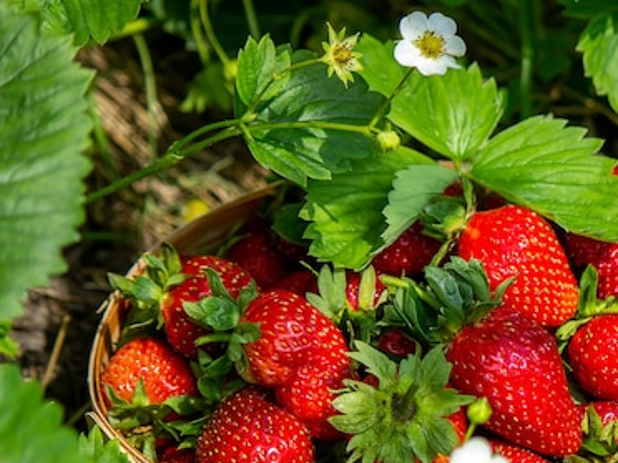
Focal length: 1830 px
Prompt: depth from camera for the green stem at (x=163, y=161)
Response: 599 millimeters

Prompt: How far back from the lens is the basket of strawberries at (x=417, y=321)?
Response: 597 millimeters

Prompt: Distance between the green stem at (x=163, y=161) and the basket of strawberries at (x=417, y=321) please
Response: 98 millimeters

